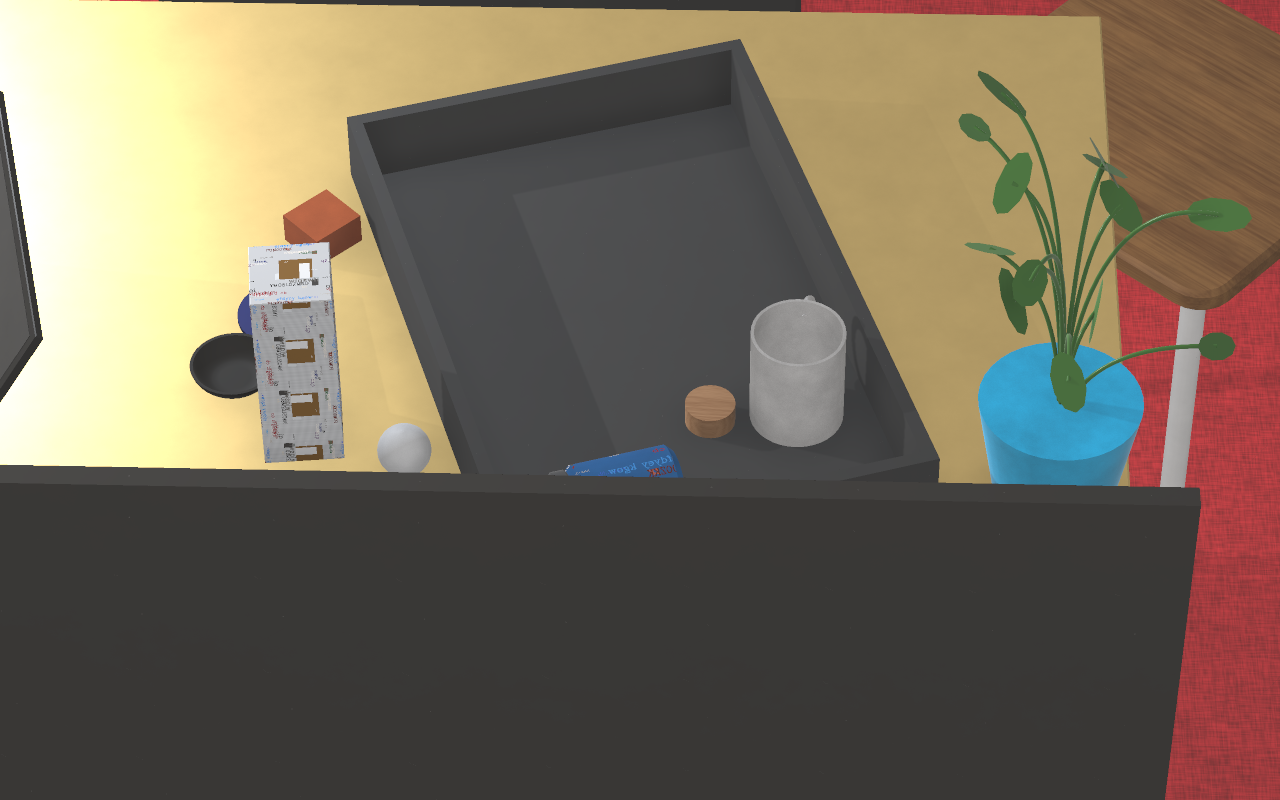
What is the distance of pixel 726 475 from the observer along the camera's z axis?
4014 mm

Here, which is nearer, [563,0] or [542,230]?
[542,230]

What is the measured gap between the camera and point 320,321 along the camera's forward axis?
3.909 metres

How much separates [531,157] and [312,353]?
46.9 cm

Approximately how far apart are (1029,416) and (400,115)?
29.38 inches

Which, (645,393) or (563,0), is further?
(563,0)

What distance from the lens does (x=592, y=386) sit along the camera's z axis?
4095 millimetres

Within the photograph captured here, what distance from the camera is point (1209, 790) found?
4.891m

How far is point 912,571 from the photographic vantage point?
3.523 metres

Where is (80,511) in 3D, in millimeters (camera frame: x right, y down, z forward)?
(-447, 89, 3505)

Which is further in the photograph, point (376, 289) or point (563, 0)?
point (563, 0)

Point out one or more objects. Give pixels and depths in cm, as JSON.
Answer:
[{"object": "ball", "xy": [404, 448], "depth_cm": 398.4}, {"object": "box", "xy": [296, 352], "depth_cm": 393.4}]

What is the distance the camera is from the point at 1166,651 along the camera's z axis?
358.2cm

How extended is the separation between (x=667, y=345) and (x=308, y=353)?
379mm

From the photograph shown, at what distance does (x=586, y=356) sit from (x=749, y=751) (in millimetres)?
567

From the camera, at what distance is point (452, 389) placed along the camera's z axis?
3993mm

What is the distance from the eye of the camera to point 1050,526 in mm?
3480

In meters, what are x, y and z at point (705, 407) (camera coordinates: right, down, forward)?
(0.060, 0.007, 4.043)
